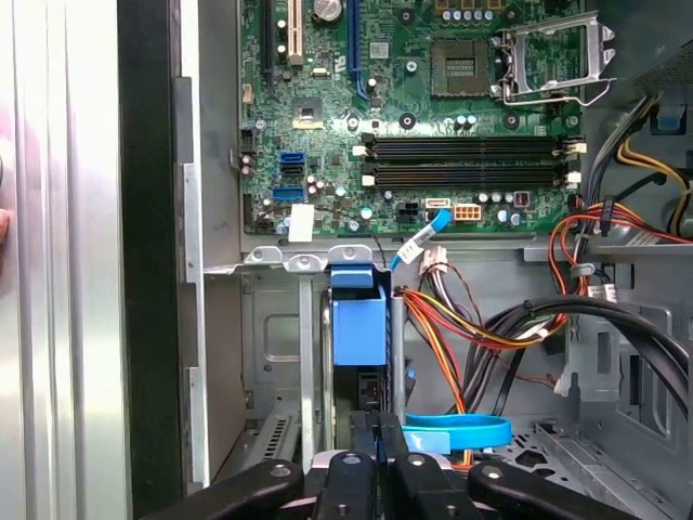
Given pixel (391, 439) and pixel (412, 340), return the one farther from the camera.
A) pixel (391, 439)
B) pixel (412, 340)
B

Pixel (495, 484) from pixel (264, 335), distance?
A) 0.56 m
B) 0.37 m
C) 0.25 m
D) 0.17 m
C

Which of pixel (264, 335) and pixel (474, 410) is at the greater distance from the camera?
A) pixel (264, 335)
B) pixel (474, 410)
A

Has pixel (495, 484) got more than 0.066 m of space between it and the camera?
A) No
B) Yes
B

